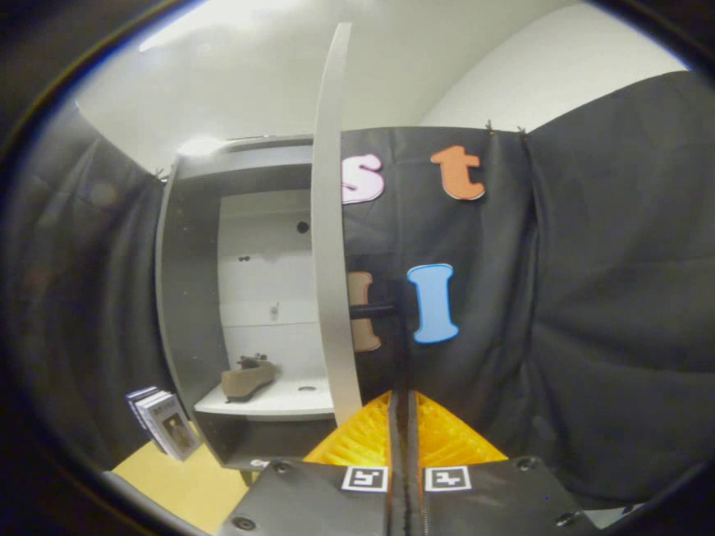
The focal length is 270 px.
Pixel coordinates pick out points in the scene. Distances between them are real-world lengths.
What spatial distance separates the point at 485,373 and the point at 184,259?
1.09 m

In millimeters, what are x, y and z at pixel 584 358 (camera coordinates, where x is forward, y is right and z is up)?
(598, 725, -334)

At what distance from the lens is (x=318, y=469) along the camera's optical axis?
0.206 feet

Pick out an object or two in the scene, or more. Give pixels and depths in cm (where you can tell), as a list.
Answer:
- shoe cabinet [191,309]: 54.5 cm
- black door handle [378,311]
- white door [329,226]
- brown shoe [249,379]: 50.5 cm

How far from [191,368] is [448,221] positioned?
37.46 inches

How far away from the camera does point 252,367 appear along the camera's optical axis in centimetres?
57.8

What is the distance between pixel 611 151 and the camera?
473 millimetres

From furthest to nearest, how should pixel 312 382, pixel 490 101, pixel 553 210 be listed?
pixel 490 101 > pixel 553 210 > pixel 312 382

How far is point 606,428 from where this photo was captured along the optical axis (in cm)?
41.7

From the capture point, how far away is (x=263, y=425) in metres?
0.66

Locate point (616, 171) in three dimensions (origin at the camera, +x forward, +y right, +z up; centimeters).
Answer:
(47.1, 74.8, 36.8)

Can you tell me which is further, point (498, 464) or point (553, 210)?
point (553, 210)

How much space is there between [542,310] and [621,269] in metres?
0.39

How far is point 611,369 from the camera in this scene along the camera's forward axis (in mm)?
475

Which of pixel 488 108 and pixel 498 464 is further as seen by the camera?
pixel 488 108

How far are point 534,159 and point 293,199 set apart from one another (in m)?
0.95

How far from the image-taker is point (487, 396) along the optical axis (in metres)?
0.89

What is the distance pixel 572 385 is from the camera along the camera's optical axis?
620mm
